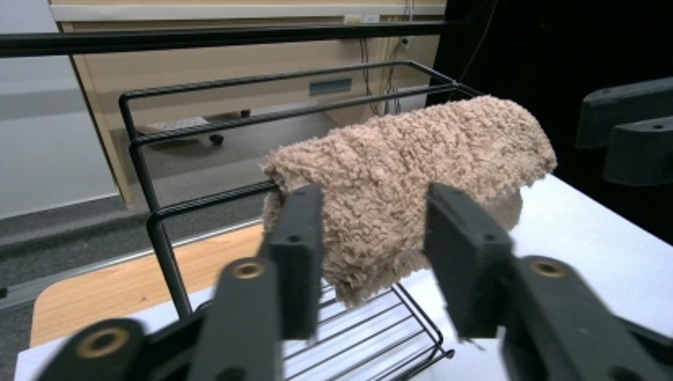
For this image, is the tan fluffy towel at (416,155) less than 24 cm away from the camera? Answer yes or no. Yes
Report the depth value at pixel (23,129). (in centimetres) 107.5 cm
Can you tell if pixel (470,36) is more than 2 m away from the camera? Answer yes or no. No
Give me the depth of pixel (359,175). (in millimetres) 138 mm
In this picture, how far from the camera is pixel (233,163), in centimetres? 172.1 cm
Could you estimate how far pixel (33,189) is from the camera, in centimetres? 117.9 cm
